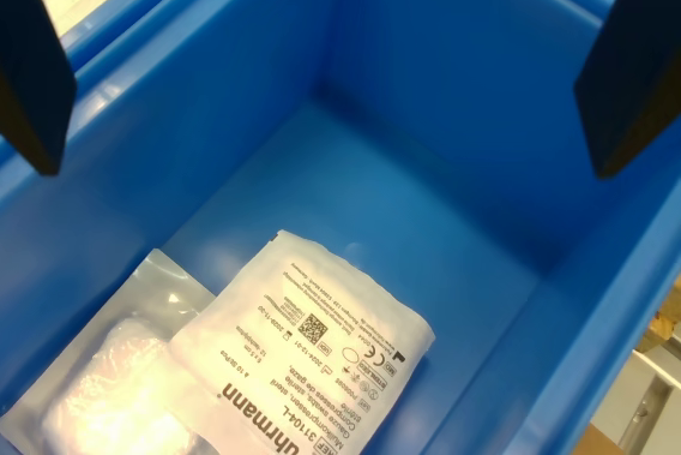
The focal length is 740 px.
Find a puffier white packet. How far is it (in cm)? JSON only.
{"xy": [303, 353], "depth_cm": 26.8}
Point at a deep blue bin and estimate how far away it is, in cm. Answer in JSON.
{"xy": [354, 82], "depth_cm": 33.8}
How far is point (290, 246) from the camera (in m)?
0.292
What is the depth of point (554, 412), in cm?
17.6
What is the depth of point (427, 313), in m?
0.309
